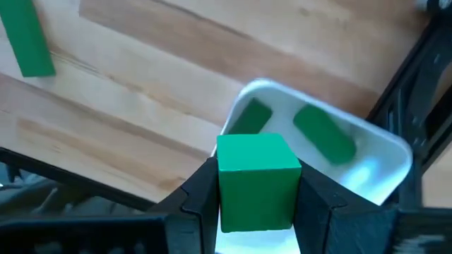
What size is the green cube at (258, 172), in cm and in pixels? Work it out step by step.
Real size ≈ 4.1 cm
Edge pixels: (257, 134), (262, 230)
Apparent size = √((262 - 257)² + (230 - 134)²) = 96 px
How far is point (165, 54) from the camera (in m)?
0.23
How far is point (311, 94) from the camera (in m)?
0.23
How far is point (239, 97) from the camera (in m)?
0.23
